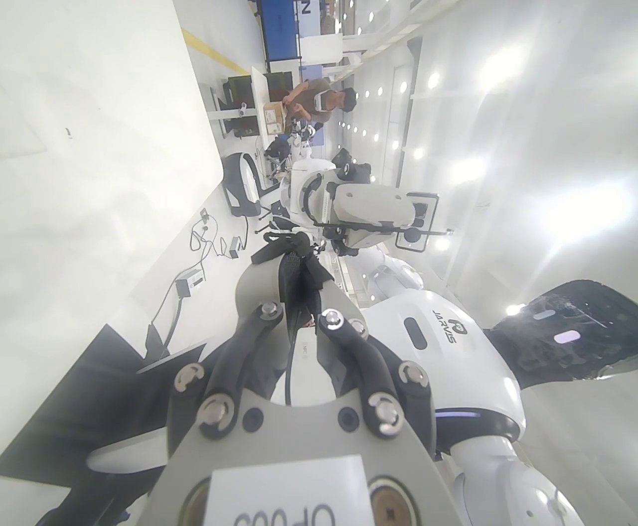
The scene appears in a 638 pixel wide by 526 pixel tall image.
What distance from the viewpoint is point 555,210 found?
2860mm

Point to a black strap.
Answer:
(288, 374)

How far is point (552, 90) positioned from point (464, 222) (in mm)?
1959

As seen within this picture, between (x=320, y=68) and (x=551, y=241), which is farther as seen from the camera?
(x=320, y=68)

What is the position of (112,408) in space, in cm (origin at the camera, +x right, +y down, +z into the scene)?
(-51.8, 39.4, 59.4)

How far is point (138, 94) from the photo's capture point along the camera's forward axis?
1.348ft

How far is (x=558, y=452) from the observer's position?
279.0cm

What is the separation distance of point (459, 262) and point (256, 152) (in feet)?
14.08

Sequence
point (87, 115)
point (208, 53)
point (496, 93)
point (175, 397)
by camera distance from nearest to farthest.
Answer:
point (175, 397)
point (87, 115)
point (208, 53)
point (496, 93)

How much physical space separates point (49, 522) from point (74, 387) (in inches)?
10.53

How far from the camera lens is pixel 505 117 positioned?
328.8 cm

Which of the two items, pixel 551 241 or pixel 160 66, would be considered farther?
pixel 551 241

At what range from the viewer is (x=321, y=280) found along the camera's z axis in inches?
4.58

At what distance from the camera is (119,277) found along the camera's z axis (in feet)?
1.11

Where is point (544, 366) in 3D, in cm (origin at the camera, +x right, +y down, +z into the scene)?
(44.6, 19.8, 41.8)

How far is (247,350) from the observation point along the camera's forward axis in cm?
7.8

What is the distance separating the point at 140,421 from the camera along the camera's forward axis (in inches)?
25.28

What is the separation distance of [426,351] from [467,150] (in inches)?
191.17
